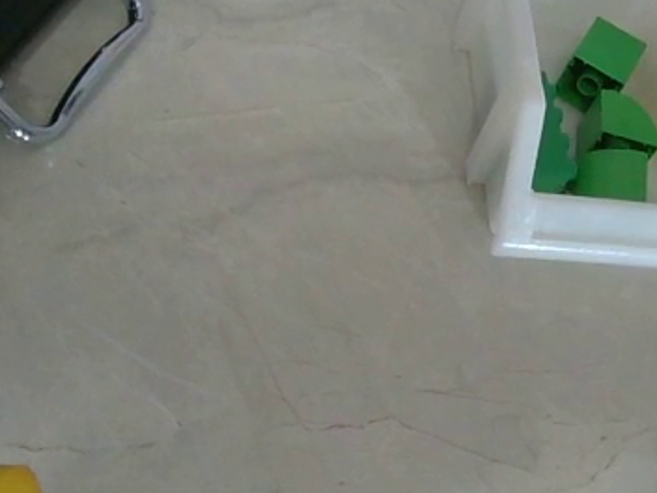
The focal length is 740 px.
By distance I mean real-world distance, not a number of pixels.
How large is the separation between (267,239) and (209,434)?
88mm

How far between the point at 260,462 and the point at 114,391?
61 millimetres

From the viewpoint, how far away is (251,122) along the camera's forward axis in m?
0.36

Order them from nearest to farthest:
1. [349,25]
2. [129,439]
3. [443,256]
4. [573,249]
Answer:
[129,439] → [573,249] → [443,256] → [349,25]

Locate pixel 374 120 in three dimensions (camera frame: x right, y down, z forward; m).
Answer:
(0.024, -0.064, 0.370)

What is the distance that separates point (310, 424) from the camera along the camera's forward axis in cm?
29.0

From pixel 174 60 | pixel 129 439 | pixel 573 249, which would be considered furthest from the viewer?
pixel 174 60

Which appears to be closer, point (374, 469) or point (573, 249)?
point (374, 469)

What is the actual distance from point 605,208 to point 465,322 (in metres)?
0.08

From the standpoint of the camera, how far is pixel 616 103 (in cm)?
35.3

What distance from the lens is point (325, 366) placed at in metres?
0.30

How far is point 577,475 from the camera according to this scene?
29.3 cm

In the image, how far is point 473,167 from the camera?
35.0 cm

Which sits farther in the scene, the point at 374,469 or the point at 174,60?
the point at 174,60

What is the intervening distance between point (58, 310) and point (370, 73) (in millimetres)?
192

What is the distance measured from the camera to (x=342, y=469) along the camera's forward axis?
283 millimetres

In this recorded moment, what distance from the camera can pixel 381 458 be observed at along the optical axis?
28.7 centimetres

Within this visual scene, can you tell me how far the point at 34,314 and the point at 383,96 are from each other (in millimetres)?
194

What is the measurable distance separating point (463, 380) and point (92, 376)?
0.483 ft

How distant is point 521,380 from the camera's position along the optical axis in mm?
310

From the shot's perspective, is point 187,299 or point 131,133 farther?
point 131,133

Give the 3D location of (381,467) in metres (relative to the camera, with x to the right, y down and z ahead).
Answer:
(0.021, 0.085, 0.285)

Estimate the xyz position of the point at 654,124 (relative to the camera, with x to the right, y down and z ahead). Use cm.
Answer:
(16.2, -6.1, 34.9)
